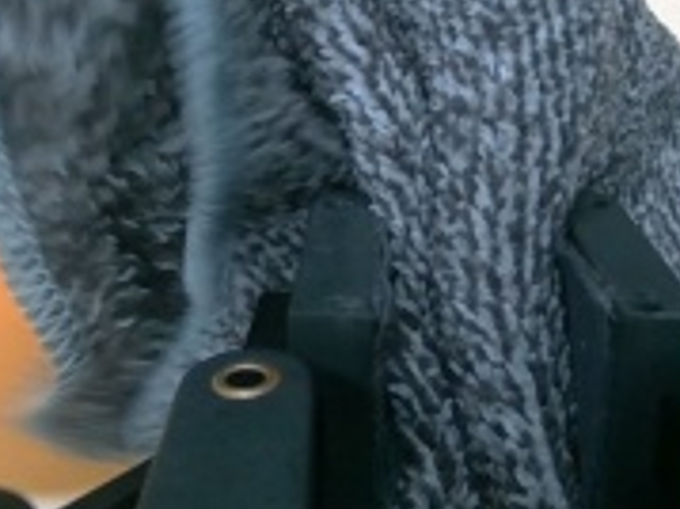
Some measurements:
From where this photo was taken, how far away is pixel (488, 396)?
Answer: That's 0.08 m.
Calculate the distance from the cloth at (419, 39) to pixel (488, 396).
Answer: About 0.04 m apart.
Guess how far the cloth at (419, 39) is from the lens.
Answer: 0.09 m, roughly.
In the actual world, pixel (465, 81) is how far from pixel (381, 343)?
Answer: Somewhere around 0.03 m.
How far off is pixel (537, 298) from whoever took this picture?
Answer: Its depth is about 0.08 m.
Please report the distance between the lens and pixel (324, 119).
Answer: Approximately 0.09 m.
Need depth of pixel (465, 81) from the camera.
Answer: Estimated at 0.08 m.
